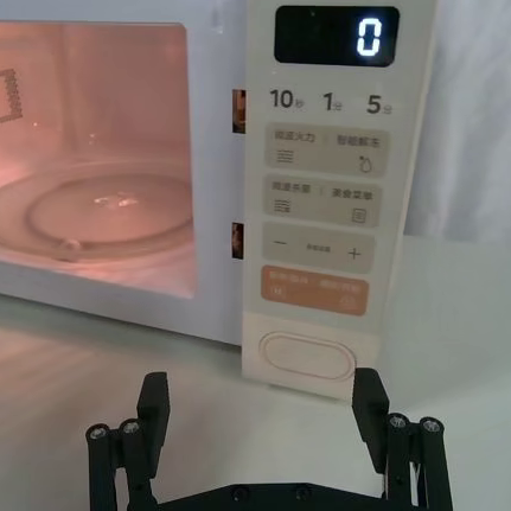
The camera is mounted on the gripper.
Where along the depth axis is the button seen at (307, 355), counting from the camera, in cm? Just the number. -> 27.6
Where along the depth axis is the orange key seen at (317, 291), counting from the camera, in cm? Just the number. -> 25.5
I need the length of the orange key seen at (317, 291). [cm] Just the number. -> 5.7
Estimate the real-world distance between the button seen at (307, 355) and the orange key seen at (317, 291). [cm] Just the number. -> 4.6
